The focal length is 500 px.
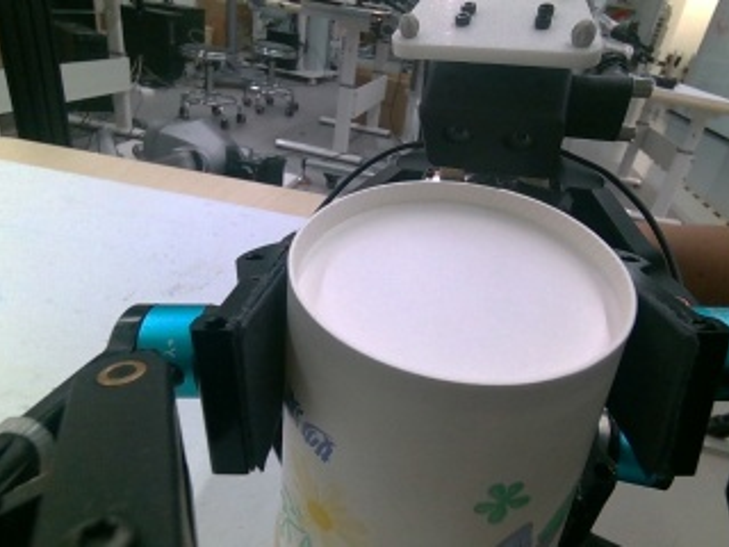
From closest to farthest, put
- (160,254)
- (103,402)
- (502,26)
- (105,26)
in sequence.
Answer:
(103,402) → (502,26) → (160,254) → (105,26)

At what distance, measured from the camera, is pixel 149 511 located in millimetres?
48

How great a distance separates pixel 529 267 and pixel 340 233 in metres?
0.036

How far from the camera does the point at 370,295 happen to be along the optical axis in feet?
0.273

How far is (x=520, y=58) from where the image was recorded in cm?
12.0

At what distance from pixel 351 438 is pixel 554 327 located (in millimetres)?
36

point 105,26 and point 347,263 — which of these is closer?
point 347,263

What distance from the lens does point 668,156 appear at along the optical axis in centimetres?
250.0

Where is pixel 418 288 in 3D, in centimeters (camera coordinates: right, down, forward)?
(0.9, 0.3, 8.4)

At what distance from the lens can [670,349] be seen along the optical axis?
75 millimetres

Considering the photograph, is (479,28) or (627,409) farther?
(479,28)

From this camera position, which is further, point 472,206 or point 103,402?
point 472,206

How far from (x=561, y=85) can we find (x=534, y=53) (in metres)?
0.015

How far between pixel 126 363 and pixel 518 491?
0.061m

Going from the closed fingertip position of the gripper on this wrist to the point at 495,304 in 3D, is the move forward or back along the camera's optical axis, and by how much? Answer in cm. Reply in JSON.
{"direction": "back", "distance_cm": 3.1}

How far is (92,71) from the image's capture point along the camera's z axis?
7.229 ft

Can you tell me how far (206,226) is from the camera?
446 millimetres

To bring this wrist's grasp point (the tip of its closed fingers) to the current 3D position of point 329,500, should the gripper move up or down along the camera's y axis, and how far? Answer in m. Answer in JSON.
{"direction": "down", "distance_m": 0.031}

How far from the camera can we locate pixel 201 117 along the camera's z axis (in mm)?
3057

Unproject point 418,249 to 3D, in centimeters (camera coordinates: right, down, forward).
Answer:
(1.0, -0.4, 9.2)

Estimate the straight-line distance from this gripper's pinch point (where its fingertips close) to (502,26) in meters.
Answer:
0.076

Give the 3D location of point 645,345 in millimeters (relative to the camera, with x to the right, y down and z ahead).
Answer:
(48, 12, 81)

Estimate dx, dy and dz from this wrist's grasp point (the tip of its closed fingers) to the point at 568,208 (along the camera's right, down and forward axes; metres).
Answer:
(0.050, -0.028, 0.043)

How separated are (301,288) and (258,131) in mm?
3173

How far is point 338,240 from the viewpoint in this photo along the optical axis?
95 millimetres

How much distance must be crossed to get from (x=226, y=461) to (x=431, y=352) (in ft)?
0.124

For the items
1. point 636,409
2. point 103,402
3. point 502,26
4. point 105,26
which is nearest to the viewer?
point 103,402
